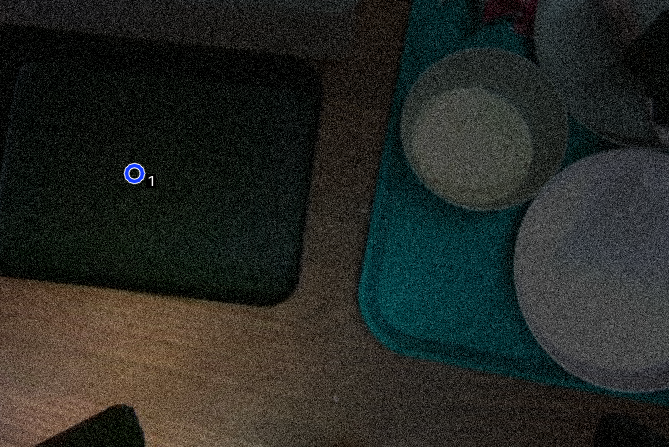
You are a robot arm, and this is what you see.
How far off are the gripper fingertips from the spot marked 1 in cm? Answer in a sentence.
I estimate 36.3 centimeters.

